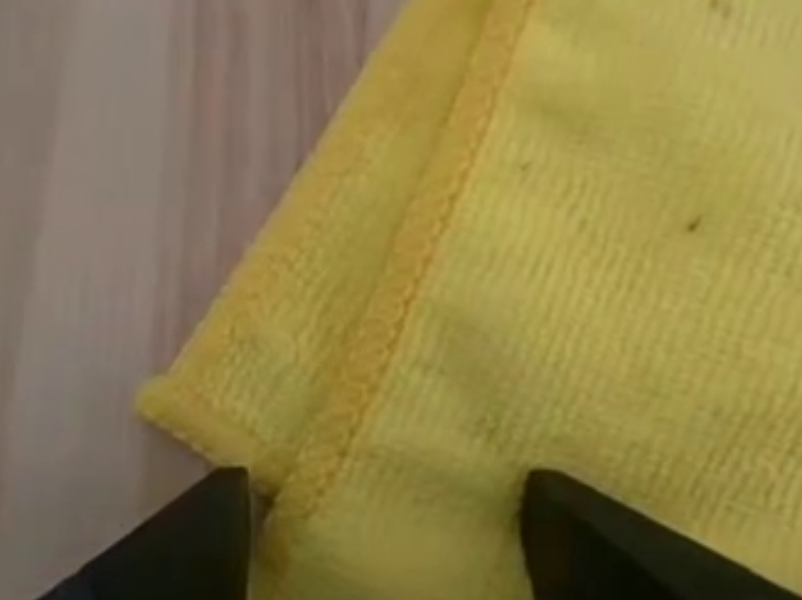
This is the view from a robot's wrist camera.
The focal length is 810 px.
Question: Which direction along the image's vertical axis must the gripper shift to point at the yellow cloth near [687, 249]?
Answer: Up.

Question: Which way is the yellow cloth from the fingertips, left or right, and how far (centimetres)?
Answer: Right by 3.9 cm.

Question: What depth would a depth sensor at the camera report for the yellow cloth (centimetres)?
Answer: 11.3 cm.

